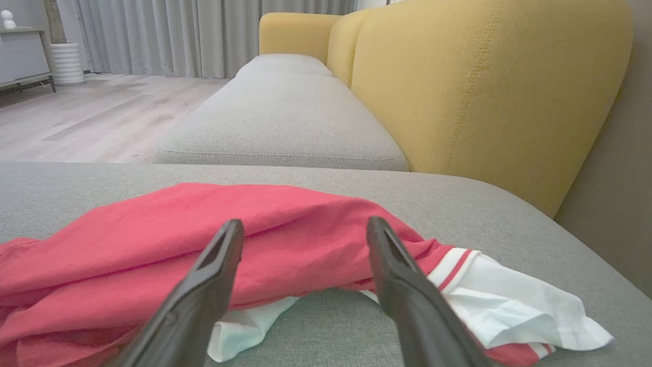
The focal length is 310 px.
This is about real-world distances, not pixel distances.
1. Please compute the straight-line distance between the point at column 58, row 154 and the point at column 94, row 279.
1605 millimetres
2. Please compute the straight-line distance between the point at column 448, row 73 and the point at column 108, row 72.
4000 millimetres
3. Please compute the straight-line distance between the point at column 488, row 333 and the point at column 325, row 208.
132 millimetres
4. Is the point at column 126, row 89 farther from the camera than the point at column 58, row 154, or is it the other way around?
The point at column 126, row 89
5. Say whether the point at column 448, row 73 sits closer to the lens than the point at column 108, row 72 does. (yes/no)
Yes
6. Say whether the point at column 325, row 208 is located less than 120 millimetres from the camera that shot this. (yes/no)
No
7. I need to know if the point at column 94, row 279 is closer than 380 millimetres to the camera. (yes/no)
Yes
